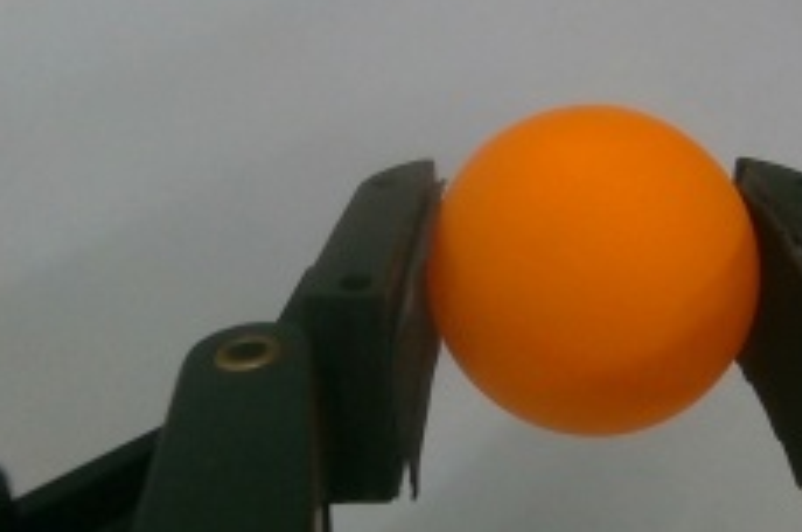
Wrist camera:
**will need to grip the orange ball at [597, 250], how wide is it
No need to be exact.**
Approx. 4 centimetres

